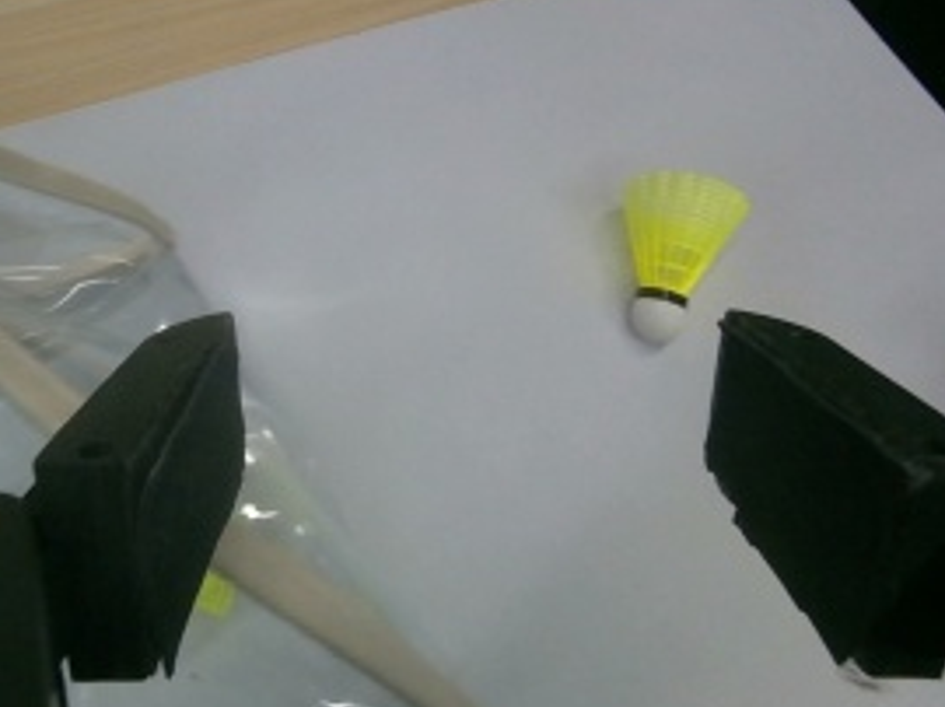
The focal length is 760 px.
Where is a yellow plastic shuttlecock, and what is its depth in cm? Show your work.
Position in the image: (684, 204)
Edges: (627, 226), (706, 272)
Span in pixels = √((706 − 627)² + (272 − 226)²) = 91 px
Real span ≈ 4.5 cm
Depth = focal length × real span / span in pixels = 760 × 4.5 / 91 = 37.6 cm
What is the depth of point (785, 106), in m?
0.505
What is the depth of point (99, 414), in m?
0.073
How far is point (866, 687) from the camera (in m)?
0.351
